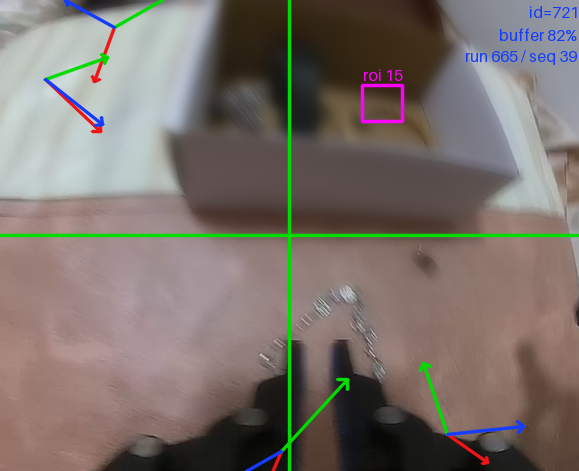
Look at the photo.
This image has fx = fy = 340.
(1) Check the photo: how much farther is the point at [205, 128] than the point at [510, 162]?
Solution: ~3.7 centimeters
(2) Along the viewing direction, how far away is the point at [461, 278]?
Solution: ~19.8 centimeters
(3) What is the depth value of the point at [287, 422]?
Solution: ~7.0 centimeters
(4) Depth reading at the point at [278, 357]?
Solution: ~16.5 centimeters
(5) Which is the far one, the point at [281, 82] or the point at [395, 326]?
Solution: The point at [281, 82]
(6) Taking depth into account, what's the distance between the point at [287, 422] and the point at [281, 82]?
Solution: ~19.9 centimeters
